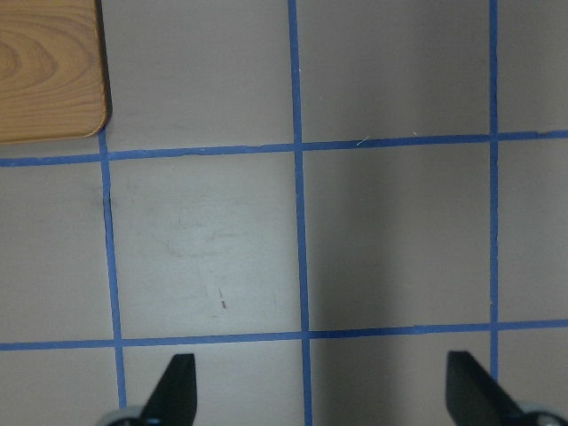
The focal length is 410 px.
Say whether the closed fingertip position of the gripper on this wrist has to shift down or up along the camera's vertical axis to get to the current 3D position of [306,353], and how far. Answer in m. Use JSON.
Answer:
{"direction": "down", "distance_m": 0.124}

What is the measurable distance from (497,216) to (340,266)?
0.677 ft

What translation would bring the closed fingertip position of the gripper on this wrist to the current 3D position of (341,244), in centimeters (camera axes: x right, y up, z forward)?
(5.6, 1.8, 35.8)

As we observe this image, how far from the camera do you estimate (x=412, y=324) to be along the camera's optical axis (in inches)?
20.69

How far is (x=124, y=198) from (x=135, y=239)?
53mm

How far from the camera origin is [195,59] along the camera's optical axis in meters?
0.502

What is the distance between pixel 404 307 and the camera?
0.524 meters

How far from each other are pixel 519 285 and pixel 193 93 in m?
0.475

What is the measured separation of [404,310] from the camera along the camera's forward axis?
1.720 ft

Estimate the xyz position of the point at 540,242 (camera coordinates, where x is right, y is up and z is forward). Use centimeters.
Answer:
(31.9, -3.9, 51.6)

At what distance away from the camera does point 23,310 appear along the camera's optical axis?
528 mm

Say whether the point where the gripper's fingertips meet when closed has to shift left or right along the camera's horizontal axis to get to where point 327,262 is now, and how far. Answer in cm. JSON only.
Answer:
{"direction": "right", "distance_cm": 3.9}

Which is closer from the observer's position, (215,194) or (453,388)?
(453,388)

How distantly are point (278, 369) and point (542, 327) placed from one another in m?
0.344

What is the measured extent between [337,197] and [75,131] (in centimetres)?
33.4

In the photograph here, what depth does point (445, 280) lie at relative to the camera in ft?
1.708

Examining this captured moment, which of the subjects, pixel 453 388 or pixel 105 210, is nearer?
pixel 453 388

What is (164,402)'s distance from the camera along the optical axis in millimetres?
114

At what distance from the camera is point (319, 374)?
1.746 ft

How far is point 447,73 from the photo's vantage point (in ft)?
1.641

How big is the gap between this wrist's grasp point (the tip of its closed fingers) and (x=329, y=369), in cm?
40.1

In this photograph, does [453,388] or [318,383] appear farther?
[318,383]

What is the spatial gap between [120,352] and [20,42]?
0.407 meters

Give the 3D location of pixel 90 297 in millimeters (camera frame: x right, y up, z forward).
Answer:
(-254, -110, 526)

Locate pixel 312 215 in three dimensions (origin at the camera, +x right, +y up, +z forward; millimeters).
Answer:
(31, -4, 516)
